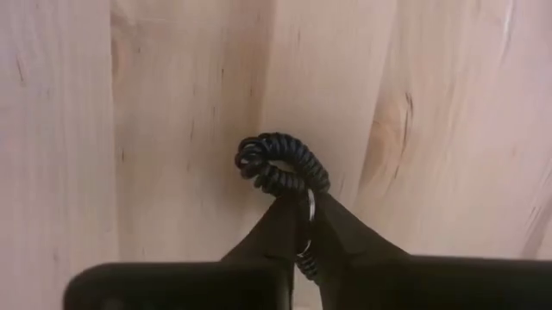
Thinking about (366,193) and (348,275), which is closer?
(348,275)

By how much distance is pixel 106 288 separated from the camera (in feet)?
0.11

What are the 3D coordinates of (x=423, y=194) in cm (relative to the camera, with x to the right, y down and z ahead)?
(6.9, 1.7, 12.8)

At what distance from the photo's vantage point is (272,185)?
10.5 centimetres

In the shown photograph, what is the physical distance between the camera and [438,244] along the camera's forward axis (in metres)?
0.14

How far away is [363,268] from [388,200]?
0.08 metres

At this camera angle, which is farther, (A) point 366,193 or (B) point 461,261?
(A) point 366,193

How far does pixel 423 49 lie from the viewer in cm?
10.0

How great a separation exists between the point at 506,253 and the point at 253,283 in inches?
6.31

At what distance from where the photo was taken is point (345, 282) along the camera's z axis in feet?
0.21

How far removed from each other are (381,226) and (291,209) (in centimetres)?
6.4

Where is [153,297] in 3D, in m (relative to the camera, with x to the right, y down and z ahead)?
(-0.015, 0.018, 0.035)

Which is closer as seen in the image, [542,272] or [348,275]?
[542,272]

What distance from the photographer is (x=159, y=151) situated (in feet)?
0.37

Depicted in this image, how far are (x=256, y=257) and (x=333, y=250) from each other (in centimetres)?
2.2

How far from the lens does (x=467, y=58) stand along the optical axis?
103 mm

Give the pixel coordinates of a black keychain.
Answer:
(280, 164)

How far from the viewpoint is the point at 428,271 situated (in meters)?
0.04
